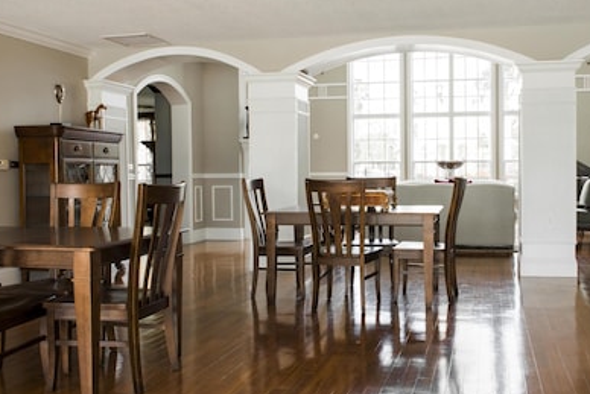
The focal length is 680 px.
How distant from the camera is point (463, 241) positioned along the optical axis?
7.88 m

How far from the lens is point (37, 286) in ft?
11.8

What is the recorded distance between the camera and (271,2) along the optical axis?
17.8ft

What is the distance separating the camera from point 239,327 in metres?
4.42

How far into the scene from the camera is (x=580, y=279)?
599cm

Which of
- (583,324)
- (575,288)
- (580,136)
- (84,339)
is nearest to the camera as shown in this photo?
(84,339)

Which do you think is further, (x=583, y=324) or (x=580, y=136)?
(x=580, y=136)

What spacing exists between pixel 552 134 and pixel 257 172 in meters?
3.02

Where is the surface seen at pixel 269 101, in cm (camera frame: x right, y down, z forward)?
(-25, -99, 710)

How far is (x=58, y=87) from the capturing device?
23.2 ft

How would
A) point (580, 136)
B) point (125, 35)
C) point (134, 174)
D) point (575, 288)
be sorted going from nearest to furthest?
point (575, 288) < point (125, 35) < point (134, 174) < point (580, 136)

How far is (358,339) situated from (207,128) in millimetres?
7020

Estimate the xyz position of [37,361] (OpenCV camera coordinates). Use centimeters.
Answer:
(-134, 86, 374)

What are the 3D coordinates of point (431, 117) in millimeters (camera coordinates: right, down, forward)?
(2753, -1600, 13524)

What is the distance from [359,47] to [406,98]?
712 cm

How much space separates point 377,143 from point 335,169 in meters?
1.01

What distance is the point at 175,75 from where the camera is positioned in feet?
31.6

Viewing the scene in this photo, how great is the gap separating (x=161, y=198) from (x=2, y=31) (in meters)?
4.24

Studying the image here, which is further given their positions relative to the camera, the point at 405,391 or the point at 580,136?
the point at 580,136

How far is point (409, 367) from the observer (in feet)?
11.1

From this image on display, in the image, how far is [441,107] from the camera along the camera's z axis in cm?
1346

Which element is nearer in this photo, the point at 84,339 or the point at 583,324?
the point at 84,339

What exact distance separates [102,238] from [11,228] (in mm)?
866
